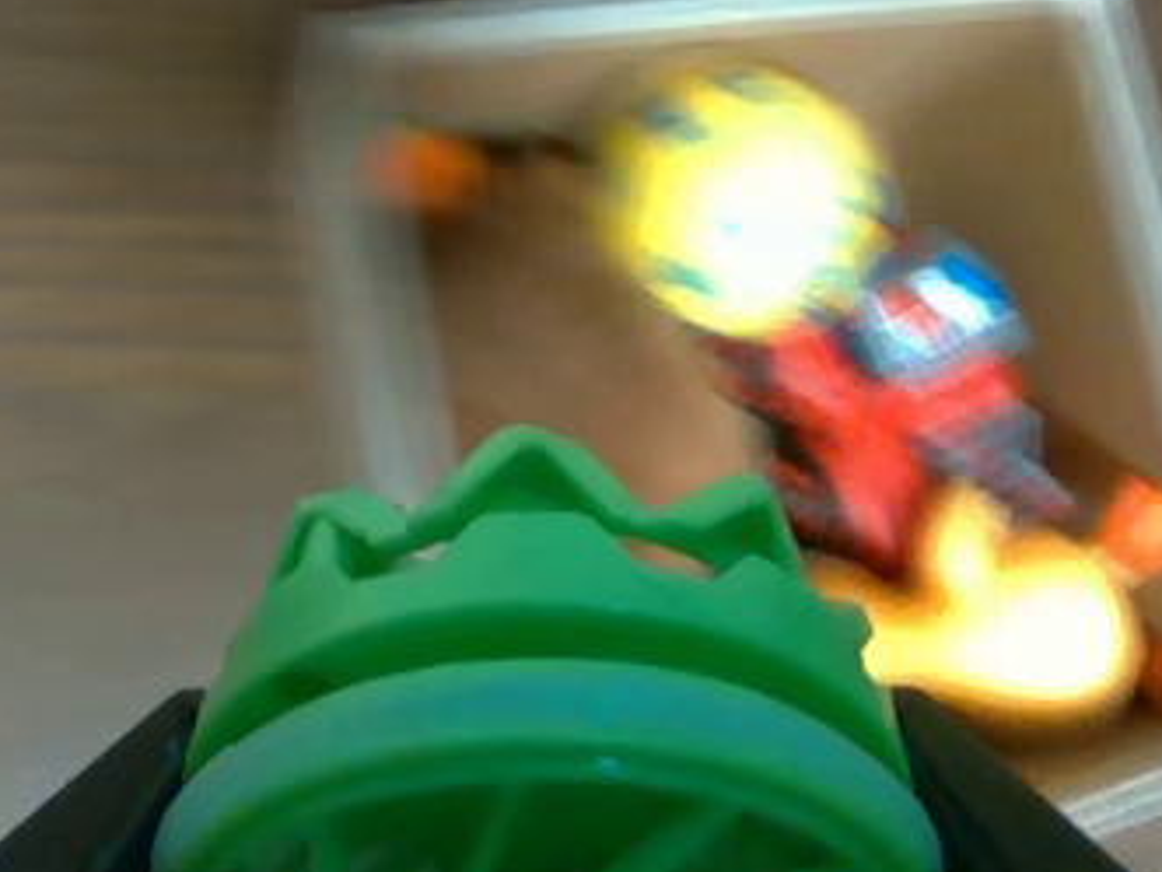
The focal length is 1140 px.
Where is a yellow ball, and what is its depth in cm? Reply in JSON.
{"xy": [747, 187], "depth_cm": 24.8}
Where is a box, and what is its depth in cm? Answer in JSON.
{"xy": [974, 50], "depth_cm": 28.2}
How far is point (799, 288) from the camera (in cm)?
26.5
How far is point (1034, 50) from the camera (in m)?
0.27
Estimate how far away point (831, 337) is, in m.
0.28
